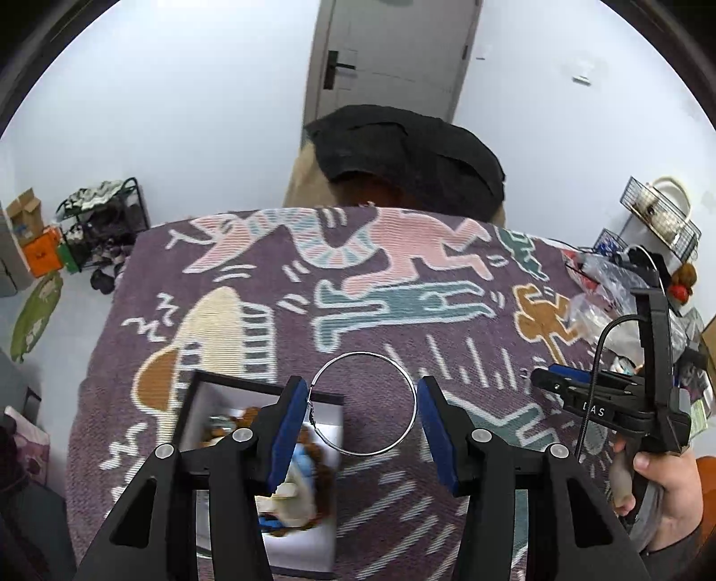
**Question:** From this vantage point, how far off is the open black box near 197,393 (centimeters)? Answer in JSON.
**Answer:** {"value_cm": 15.6}

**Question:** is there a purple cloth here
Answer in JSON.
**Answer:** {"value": true}

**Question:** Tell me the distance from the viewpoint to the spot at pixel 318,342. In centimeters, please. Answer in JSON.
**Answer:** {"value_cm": 25.7}

